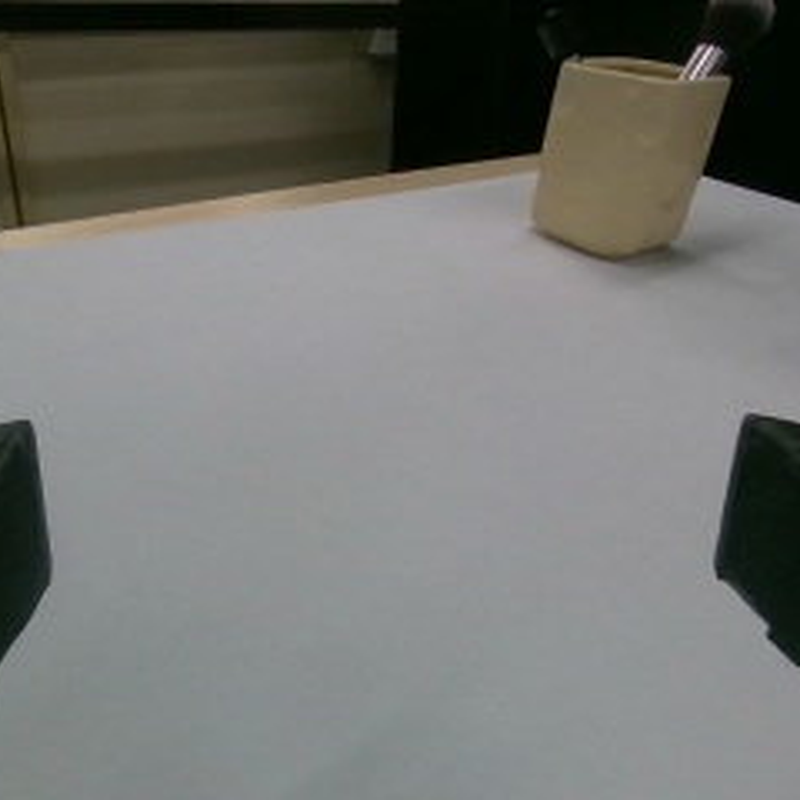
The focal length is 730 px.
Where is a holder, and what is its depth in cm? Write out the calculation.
Location: (625, 155)
Edge pixels: (544, 135), (698, 177)
Apparent span = sqrt((698 - 544)**2 + (177 - 135)**2) = 160 px
True span ~ 9.8 cm
Depth = focal length * true span / apparent span = 730 * 9.8 / 160 = 44.7 cm
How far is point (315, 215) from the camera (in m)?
0.508
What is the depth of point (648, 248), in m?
0.469
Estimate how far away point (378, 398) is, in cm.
31.0
